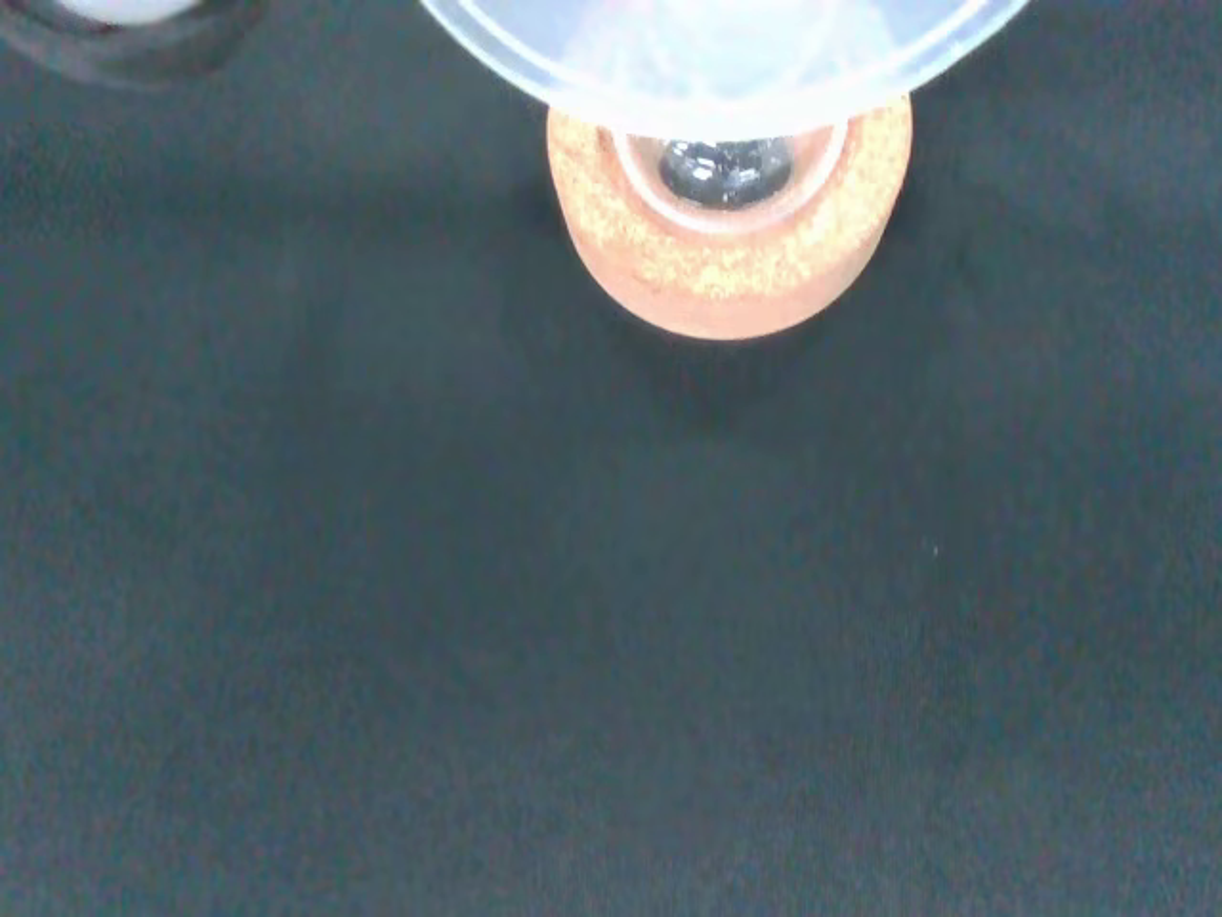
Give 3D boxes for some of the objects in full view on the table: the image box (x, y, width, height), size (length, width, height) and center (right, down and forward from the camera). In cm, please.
- round cork ring: [548, 97, 365, 243]; [7.7, 4.5, 2.9]; [2.6, -5.1, 26.2] cm

